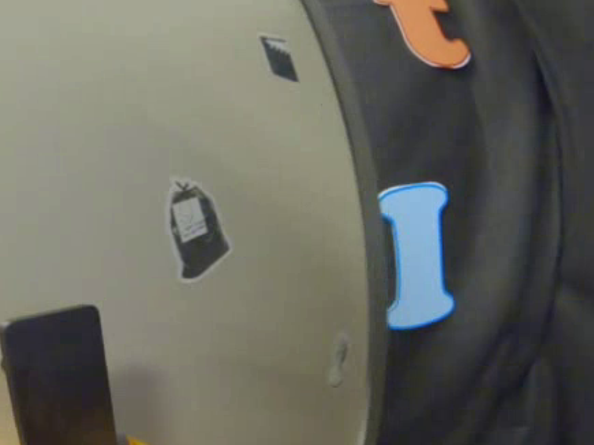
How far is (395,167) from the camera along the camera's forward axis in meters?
0.812

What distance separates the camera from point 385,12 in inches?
32.38

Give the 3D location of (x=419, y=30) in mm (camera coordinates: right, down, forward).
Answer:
(300, -434, 824)

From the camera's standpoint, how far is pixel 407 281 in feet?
2.660

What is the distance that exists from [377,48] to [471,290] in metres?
0.533

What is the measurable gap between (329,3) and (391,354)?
2.518 feet

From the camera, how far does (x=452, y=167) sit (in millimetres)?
818

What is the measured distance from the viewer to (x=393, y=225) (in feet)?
2.655

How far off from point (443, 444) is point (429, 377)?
7.78 inches

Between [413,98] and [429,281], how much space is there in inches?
14.82

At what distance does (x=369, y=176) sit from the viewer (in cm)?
34.8

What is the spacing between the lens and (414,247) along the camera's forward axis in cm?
81.2

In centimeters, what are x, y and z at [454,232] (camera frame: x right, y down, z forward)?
(30.5, 1.4, 81.6)

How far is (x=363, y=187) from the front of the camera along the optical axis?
0.344 meters
